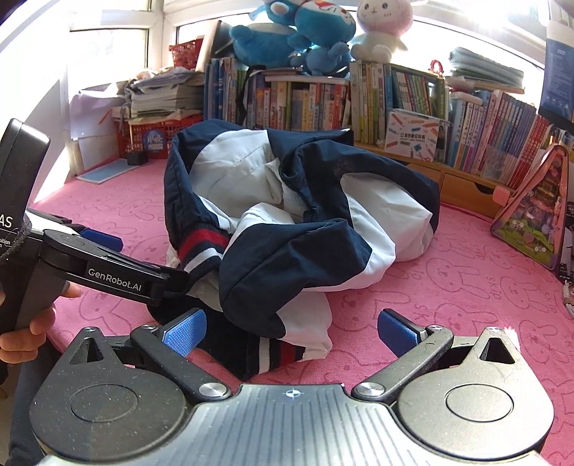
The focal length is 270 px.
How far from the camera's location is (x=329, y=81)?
1.738 feet

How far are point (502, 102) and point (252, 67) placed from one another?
0.609 m

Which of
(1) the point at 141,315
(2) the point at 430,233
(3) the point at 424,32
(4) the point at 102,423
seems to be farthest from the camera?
(3) the point at 424,32

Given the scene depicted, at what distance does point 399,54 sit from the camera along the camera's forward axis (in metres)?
0.479

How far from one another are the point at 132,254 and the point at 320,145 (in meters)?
0.307

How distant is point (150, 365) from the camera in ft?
0.218

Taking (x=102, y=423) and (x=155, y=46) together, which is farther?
(x=155, y=46)

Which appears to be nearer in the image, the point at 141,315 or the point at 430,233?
the point at 141,315

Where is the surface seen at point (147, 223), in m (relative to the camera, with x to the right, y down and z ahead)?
(-0.256, -0.042, 0.425)

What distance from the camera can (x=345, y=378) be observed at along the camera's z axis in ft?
0.709

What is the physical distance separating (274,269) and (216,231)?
103 mm

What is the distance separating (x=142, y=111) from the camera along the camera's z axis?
25.04 inches

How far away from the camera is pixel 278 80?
22.36 inches

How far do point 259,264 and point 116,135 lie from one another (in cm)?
88.3

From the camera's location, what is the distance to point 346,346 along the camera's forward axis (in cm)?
24.7

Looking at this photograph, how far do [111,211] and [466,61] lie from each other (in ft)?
2.805

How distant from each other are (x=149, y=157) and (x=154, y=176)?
0.650 feet

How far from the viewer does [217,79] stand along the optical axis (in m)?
0.580

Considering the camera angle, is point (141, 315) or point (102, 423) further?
point (141, 315)

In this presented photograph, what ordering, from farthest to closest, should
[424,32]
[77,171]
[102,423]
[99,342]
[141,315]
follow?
1. [77,171]
2. [424,32]
3. [141,315]
4. [99,342]
5. [102,423]

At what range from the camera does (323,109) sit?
0.585 metres

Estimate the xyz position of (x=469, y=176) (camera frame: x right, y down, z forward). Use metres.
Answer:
(0.395, -0.158, 0.496)

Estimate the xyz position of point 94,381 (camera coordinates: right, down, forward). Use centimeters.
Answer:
(-4.9, 3.3, 4.7)
